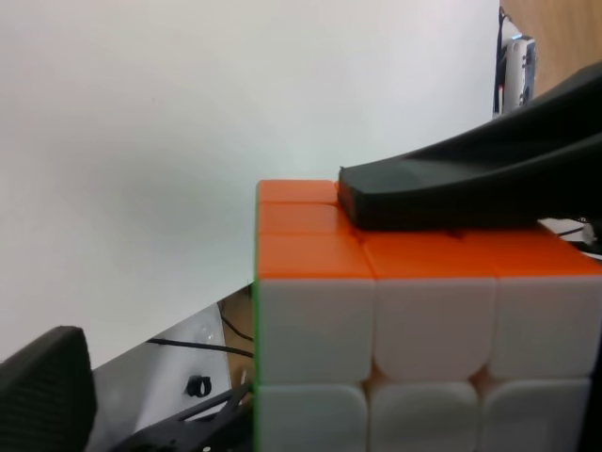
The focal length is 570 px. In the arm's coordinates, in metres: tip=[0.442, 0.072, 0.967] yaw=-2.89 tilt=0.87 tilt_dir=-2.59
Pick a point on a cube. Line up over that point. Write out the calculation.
Cube: at (423, 358)
Where the gripper would land: (321, 360)
Gap right in the picture ~ -0.013 m (measured in the arm's xy plane; from this camera angle, the point appears right of the landing spot)
Gap up in the picture ~ 0.014 m
Picture right, in the arm's axes = (cos(yaw), sin(yaw)) = (cos(-2.89), sin(-2.89)) = (-0.969, -0.249)
Picture up, in the arm's axes = (-sin(yaw), cos(yaw)) = (0.249, -0.969)
Move = gap right * picture right + gap up * picture up = -0.013 * (-0.969, -0.249) + 0.014 * (0.249, -0.969) = (0.016, -0.010) m
Goal = tip + move = (0.442, 0.072) + (0.016, -0.010) = (0.458, 0.062) m
Length of the move = sqrt(0.016**2 + (-0.010)**2) = 0.019 m
Lined up already (within 0.02 m)? 0.019 < 0.02, so yes
